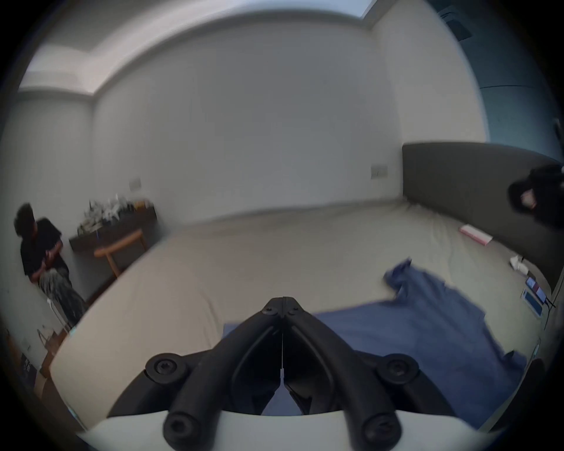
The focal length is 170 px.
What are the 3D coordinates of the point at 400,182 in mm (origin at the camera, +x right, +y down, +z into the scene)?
(1070, -398, 1239)

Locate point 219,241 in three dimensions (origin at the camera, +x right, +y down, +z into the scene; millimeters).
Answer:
(-346, 83, 881)

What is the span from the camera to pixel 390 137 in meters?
1.108

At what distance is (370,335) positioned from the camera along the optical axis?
11.12 inches

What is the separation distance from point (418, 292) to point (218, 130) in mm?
1453

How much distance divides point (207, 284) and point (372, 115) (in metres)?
1.599

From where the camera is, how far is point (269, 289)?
1.604 ft

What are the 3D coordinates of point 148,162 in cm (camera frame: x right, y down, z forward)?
(-119.2, -57.0, 109.9)

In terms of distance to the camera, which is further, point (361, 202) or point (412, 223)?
point (361, 202)

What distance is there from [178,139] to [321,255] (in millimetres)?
1356

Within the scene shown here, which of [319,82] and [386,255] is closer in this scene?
[386,255]

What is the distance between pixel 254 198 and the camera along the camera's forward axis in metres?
1.267

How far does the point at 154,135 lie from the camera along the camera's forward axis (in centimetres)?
102.2

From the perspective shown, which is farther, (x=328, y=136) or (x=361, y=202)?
(x=361, y=202)

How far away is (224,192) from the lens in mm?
1238

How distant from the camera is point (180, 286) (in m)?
0.524

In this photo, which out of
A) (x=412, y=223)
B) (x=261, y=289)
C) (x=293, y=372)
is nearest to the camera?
(x=293, y=372)

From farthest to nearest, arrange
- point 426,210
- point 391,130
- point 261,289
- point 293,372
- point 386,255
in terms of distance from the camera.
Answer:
point 391,130 > point 426,210 > point 386,255 > point 261,289 > point 293,372

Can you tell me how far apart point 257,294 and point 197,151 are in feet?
3.856

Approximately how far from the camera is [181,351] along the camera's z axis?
0.901 feet

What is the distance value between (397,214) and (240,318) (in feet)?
3.521

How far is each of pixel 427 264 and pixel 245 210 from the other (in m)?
1.210

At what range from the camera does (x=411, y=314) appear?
0.963 feet
